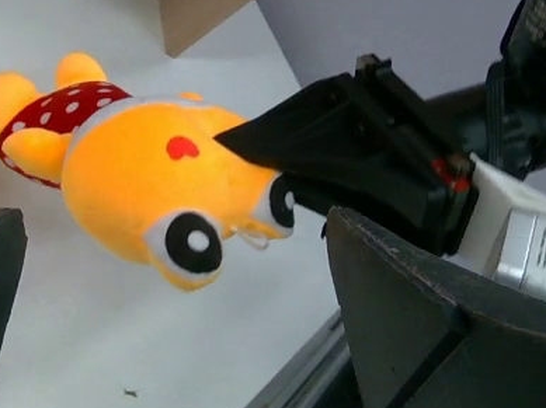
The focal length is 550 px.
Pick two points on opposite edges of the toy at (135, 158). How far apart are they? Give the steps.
Real size ≈ 8.2 cm
Opposite edges: (93, 238), (168, 98)
Size in the image = √((168 − 93)² + (238 − 98)²) = 159 px
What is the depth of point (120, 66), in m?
0.562
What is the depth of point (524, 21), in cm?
26.1
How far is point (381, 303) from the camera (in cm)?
10.5
